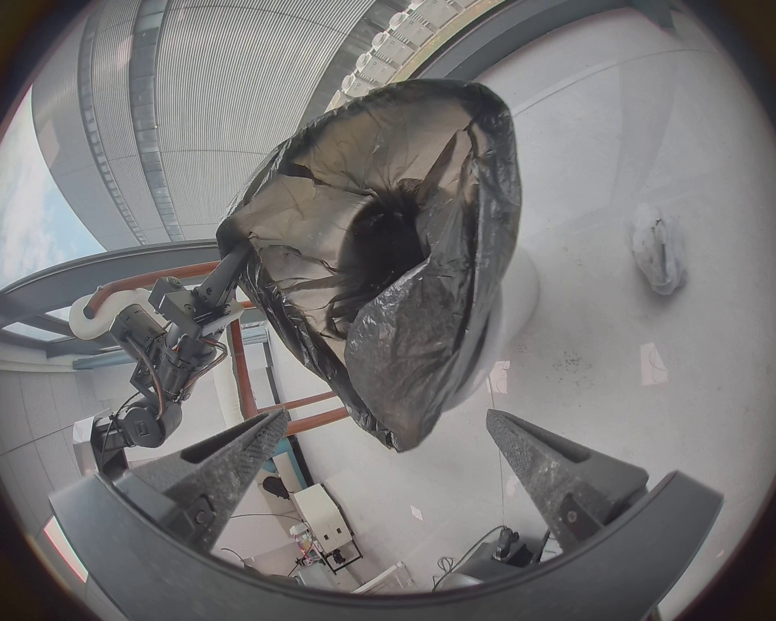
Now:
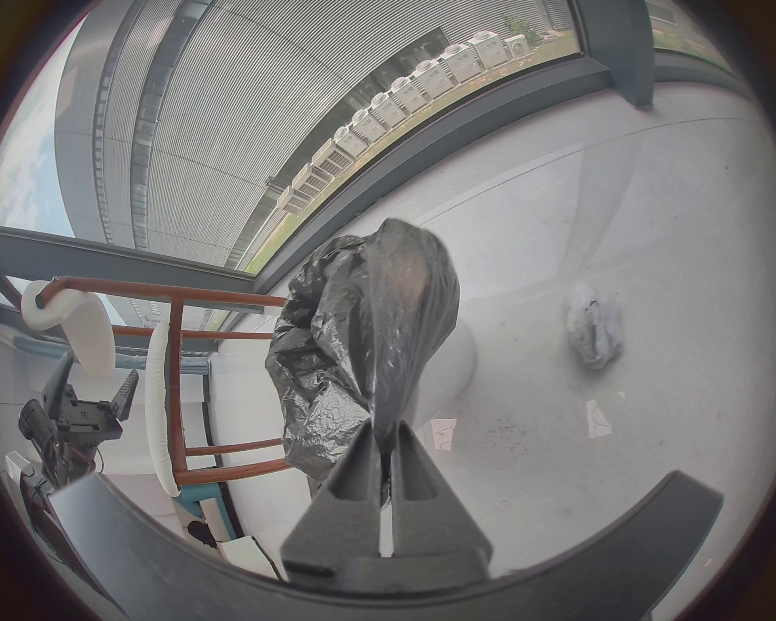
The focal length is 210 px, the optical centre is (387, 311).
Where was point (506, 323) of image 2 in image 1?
[568, 247]
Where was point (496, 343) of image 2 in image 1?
[560, 270]
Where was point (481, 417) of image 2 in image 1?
[546, 349]
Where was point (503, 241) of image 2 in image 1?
[556, 160]
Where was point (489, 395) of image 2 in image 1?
[554, 325]
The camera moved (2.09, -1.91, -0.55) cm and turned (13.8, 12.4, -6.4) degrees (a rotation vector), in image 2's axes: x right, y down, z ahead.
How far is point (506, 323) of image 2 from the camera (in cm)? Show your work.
Match in image 1: (568, 247)
Lens distortion: too large to triangulate
Depth by eye ≈ 30.6 cm
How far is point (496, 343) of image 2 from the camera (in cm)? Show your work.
Match in image 1: (560, 270)
Lens distortion: too large to triangulate
Depth by eye ≈ 31.1 cm
